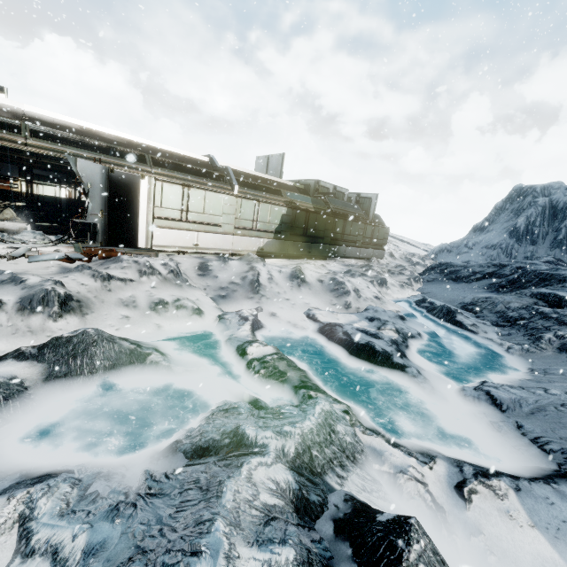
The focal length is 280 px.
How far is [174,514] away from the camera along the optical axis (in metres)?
2.45

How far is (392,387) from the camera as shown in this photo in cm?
590

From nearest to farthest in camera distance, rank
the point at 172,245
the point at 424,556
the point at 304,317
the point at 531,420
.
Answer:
1. the point at 424,556
2. the point at 531,420
3. the point at 304,317
4. the point at 172,245

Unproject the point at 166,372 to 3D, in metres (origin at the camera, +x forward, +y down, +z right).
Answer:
(5.03, 1.58, -2.08)

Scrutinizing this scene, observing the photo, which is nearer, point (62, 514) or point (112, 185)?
point (62, 514)

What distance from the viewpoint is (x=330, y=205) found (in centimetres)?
1714

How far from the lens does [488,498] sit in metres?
3.24

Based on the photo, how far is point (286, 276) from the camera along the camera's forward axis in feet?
36.6

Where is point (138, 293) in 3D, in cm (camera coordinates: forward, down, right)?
(721, 26, -368)

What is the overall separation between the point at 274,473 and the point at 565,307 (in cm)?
1435

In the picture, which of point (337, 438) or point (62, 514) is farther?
point (337, 438)

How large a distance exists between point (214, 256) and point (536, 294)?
46.9ft

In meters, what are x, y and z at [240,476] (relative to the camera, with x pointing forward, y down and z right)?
(2.68, 1.82, -0.41)

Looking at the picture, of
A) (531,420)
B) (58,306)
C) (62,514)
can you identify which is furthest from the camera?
(58,306)

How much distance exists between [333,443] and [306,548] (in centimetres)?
138

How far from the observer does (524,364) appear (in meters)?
7.81

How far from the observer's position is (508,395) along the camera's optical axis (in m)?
5.45

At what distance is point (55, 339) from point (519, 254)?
119 ft

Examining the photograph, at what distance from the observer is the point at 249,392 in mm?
4902

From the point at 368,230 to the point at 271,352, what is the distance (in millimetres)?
17138

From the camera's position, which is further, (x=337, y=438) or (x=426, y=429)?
(x=426, y=429)

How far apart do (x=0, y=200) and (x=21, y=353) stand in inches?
575

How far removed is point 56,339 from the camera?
15.4 ft
